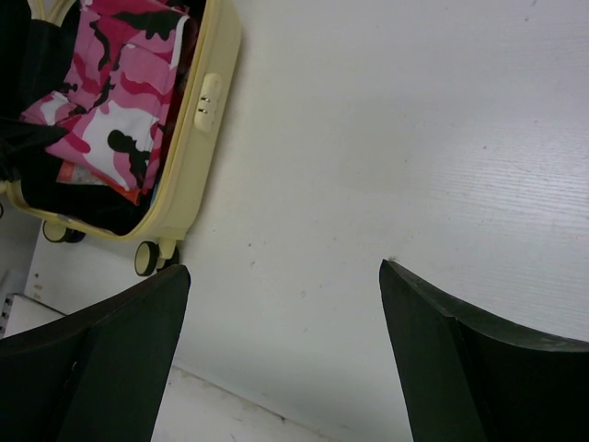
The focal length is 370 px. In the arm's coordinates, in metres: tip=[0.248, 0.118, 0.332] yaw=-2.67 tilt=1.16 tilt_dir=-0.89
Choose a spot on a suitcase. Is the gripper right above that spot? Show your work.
Suitcase: pixel (170, 215)
Where the gripper would land: (411, 295)
Gap right in the picture ~ -0.291 m
Gap up in the picture ~ 0.110 m
Picture right, in the arm's axes = (cos(yaw), sin(yaw)) = (cos(-2.67), sin(-2.67)) = (-0.891, -0.454)
Picture up, in the arm's axes = (-sin(yaw), cos(yaw)) = (0.454, -0.891)
Move = gap right * picture right + gap up * picture up = -0.291 * (-0.891, -0.454) + 0.110 * (0.454, -0.891) = (0.309, 0.034) m
New position = tip + move = (0.248, 0.118) + (0.309, 0.034) = (0.557, 0.152) m
Distance to move = sqrt(0.309**2 + 0.034**2) = 0.311 m
Lined up (within 0.02 m)? 0.311 >= 0.02, so no
